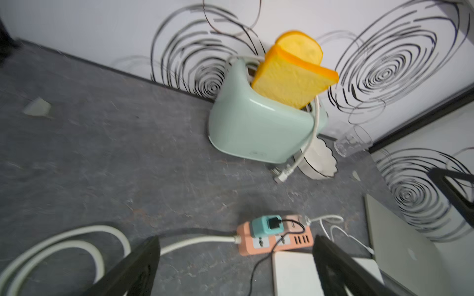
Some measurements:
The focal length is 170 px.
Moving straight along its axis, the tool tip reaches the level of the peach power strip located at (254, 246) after 12 centimeters.
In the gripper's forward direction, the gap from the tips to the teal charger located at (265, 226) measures 12 centimeters.
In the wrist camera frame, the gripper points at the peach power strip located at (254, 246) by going down.
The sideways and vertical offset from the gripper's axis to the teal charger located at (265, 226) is 5 centimeters to the right and 13 centimeters down.
